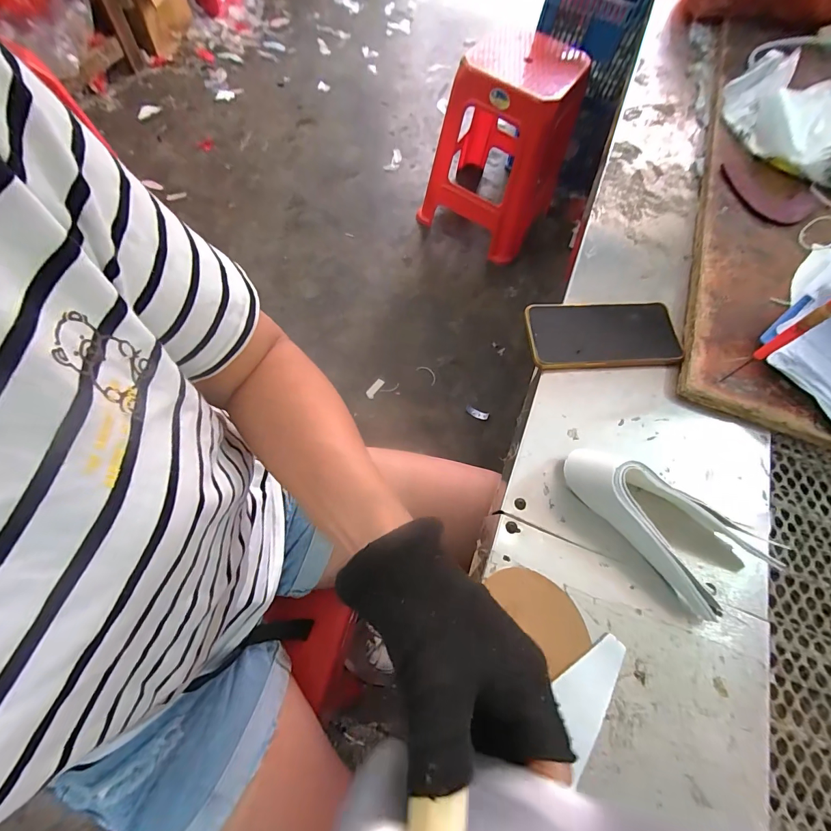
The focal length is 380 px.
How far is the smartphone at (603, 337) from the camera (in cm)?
41.4
